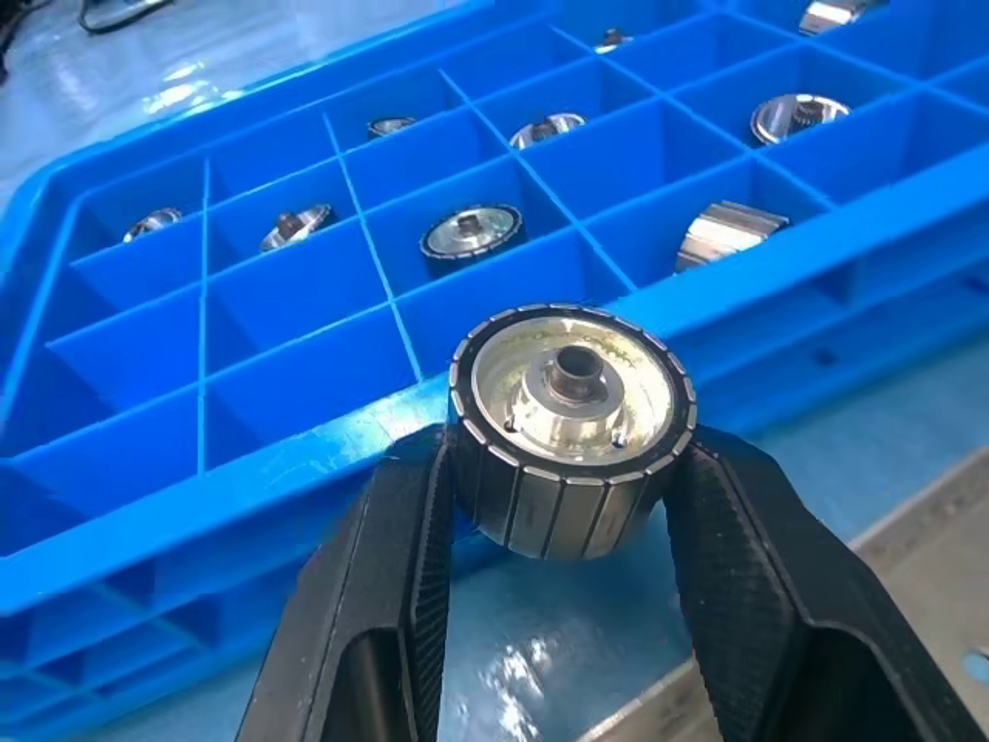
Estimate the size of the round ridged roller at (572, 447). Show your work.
True size ~ 4.0 cm
Opposite edges: (572, 306), (572, 558)
Size in pixels = 558 - 306 = 252 px
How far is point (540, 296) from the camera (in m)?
0.157
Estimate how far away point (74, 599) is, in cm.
10.9
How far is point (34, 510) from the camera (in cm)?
13.8
